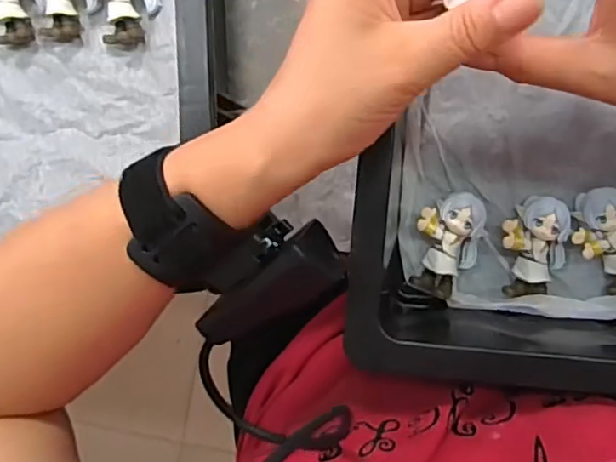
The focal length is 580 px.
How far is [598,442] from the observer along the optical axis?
0.836 feet

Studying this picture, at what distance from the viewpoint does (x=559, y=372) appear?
33.9 cm

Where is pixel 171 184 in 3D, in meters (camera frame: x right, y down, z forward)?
(-0.050, -0.020, 0.231)

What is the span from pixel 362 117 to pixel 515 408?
0.177m

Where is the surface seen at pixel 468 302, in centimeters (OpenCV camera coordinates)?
(9.7, 4.1, 33.9)

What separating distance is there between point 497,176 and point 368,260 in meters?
0.119

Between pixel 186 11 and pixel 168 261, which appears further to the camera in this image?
pixel 186 11

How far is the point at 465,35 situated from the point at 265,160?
3.42 inches

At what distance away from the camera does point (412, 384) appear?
338 millimetres

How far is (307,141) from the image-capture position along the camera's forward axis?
0.703 ft

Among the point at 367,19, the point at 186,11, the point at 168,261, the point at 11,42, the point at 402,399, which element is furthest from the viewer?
the point at 11,42

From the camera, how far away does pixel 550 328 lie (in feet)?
1.088

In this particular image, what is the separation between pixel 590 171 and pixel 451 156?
0.085 metres

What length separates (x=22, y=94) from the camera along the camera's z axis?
0.407m

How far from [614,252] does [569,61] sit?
0.490 feet

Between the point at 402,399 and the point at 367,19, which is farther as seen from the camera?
the point at 402,399

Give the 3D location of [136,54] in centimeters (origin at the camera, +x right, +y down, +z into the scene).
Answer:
(-11.0, -11.8, 38.7)

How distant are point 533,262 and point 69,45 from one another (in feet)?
1.073

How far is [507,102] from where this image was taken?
1.115ft

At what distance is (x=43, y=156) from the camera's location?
40.3cm

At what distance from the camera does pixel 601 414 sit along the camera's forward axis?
268mm

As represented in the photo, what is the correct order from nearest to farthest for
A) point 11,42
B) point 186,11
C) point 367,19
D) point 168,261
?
point 367,19 < point 168,261 < point 186,11 < point 11,42
